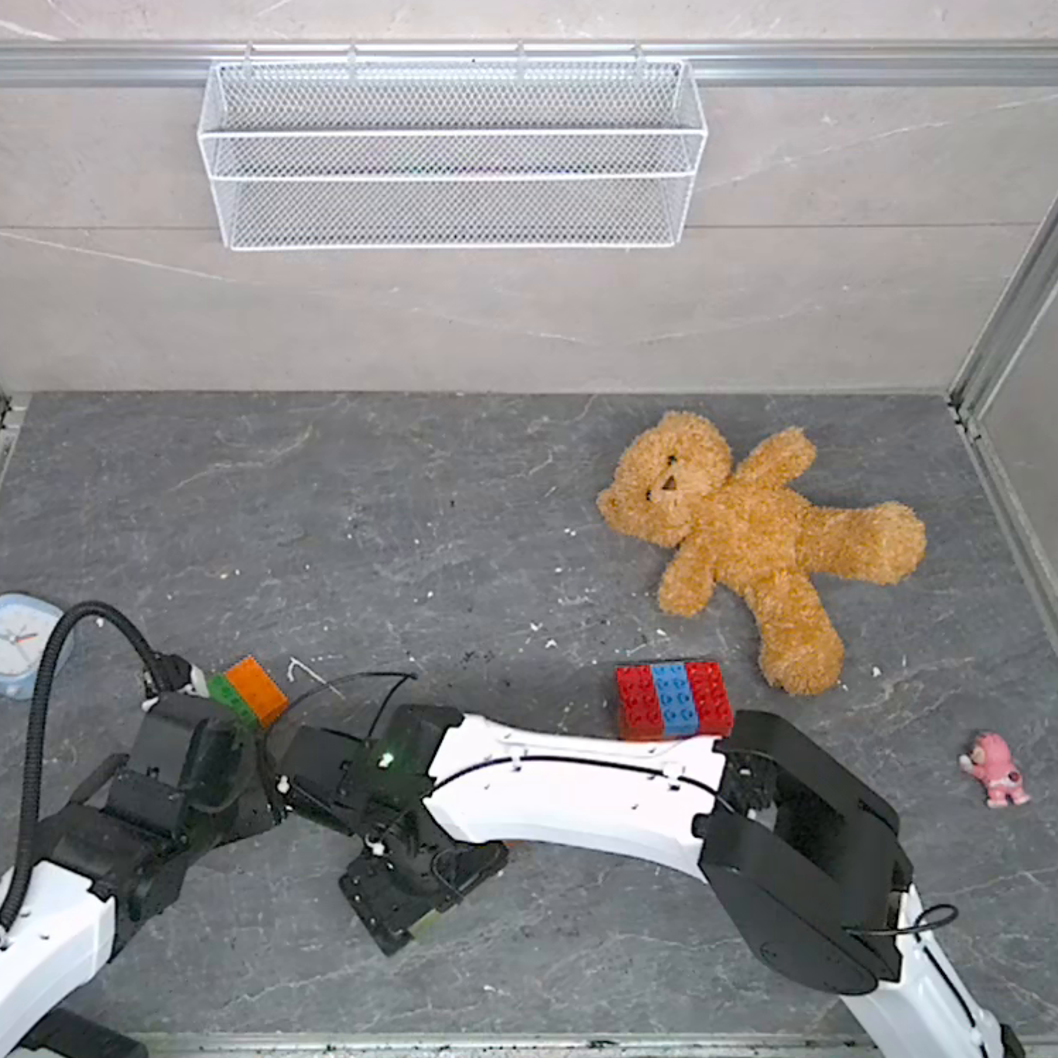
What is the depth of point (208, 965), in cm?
83.0
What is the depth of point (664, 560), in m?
1.060
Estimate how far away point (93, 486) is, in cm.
114.9
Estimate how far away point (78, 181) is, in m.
1.040
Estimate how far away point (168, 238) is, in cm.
107.9
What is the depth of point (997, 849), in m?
0.891
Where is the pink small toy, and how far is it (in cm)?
(988, 756), 91.7 cm
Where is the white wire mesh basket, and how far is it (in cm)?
(592, 165), 90.0 cm
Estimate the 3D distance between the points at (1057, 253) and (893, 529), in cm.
40.6
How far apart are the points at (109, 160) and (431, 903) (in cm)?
75.7
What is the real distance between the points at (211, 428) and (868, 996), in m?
0.898
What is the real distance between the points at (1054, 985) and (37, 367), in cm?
118.5
